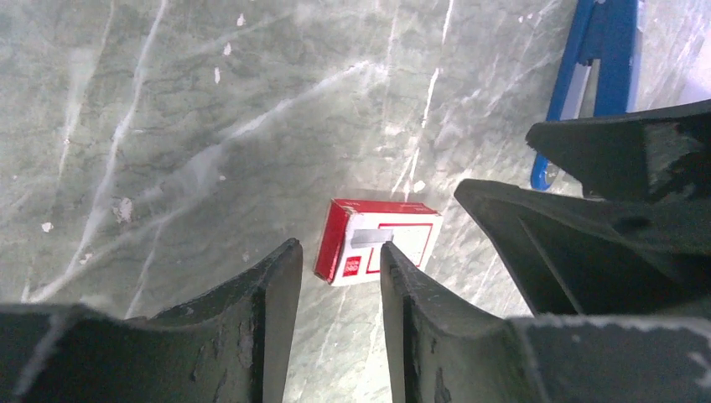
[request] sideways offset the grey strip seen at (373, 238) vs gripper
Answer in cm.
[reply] Right 1.5 centimeters
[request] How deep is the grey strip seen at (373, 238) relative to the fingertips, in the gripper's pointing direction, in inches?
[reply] 0.6 inches
